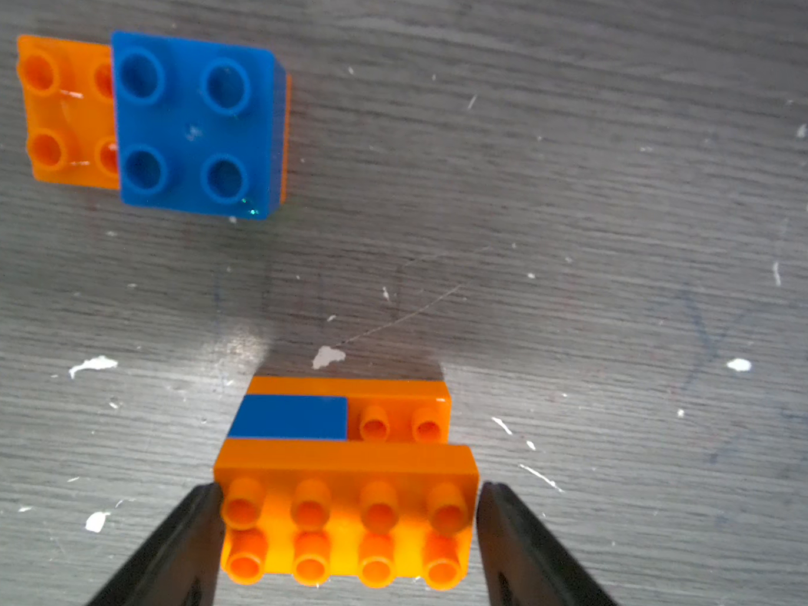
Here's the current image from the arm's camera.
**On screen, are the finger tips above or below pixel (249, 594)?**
The finger tips appear above pixel (249, 594) in the shot.

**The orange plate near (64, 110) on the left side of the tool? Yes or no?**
yes

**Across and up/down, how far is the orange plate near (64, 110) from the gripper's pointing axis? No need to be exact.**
It's 7 cm left and 8 cm up.

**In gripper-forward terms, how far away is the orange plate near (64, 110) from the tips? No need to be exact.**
4 cm from the fingertips.

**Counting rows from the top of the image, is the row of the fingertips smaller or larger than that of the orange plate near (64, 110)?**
The row number is larger for the fingertips.

